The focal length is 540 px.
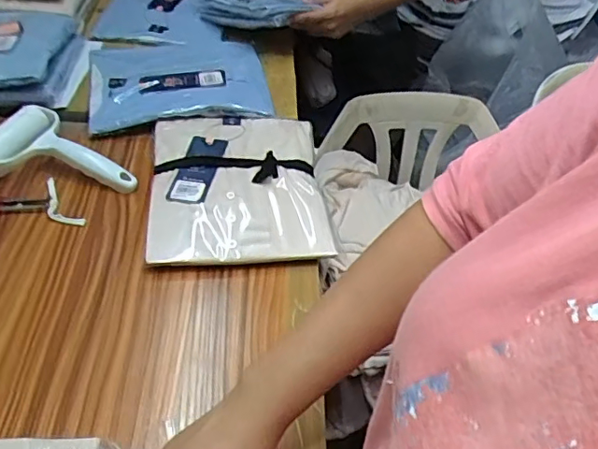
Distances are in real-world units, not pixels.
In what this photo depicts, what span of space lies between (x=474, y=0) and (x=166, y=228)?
4.269 feet

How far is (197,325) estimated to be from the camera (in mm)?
542

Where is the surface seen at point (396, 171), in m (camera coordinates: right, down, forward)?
(0.204, -0.110, 1.132)

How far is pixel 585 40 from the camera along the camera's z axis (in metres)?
2.043

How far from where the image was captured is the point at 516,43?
1.574m

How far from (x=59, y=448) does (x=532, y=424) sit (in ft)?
1.248

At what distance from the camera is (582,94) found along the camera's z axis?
0.272 metres

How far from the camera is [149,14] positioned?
94.9 centimetres

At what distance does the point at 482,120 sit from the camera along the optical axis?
1136 millimetres

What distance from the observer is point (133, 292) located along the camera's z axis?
0.565m

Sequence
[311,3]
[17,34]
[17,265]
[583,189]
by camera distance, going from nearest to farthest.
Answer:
[583,189], [17,265], [17,34], [311,3]

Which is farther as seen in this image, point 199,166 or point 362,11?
point 362,11

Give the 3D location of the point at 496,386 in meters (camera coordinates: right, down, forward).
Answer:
(0.070, 0.058, 0.193)

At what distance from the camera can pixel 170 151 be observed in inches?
27.36

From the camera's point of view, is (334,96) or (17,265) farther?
(334,96)

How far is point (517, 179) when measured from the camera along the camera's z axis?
0.310 meters

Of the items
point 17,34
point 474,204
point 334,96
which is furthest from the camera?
point 334,96

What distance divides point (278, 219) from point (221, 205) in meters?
0.068

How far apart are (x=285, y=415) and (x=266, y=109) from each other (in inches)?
19.23

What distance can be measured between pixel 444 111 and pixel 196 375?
0.803 meters

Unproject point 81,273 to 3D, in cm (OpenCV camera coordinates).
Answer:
(-24.0, 5.4, 59.9)

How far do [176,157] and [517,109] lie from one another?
0.948 meters
